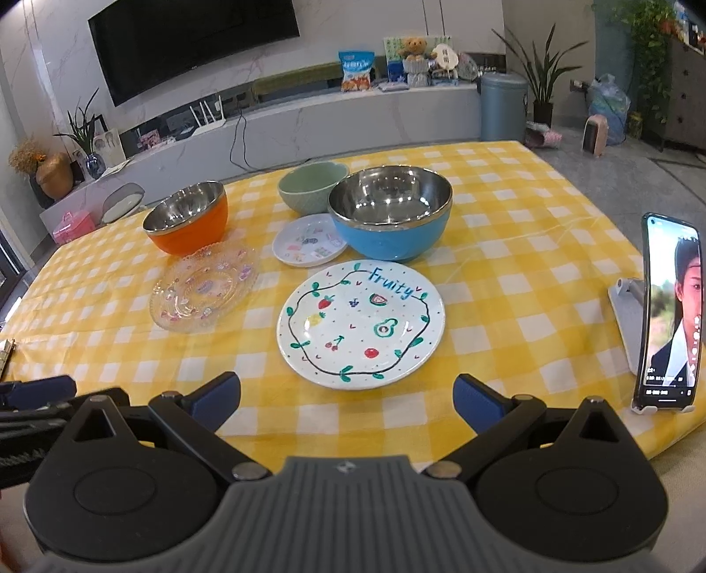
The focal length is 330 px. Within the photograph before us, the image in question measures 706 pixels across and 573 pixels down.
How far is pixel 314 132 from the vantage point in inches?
60.04

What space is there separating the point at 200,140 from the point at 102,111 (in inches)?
34.45

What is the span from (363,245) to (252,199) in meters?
0.29

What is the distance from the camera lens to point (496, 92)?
1201 mm

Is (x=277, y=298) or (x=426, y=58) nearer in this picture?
(x=277, y=298)

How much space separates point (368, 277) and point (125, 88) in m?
2.04

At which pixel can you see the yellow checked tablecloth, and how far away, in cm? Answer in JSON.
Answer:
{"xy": [508, 273], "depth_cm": 30.2}

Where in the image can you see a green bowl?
(311, 185)

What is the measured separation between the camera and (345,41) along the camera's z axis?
1371 mm

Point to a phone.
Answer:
(671, 313)

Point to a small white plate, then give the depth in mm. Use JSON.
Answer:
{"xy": [309, 240], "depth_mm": 388}

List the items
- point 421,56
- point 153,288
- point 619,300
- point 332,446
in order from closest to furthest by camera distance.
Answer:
1. point 332,446
2. point 619,300
3. point 153,288
4. point 421,56

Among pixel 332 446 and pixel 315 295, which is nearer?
pixel 332 446

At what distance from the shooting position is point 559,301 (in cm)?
26.6

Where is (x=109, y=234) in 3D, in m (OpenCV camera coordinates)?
(-0.519, -0.136, 0.572)

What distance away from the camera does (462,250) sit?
33.7cm

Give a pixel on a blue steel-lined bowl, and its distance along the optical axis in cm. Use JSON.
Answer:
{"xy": [391, 212], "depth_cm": 34.3}

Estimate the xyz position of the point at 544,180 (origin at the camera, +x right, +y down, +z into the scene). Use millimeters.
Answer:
(302, -179, 422)

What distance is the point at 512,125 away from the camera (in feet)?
4.24

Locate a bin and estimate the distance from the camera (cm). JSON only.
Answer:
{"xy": [503, 106], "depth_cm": 123.4}

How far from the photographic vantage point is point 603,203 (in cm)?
100.7

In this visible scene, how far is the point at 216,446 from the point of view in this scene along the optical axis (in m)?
0.07

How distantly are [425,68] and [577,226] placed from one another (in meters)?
1.53
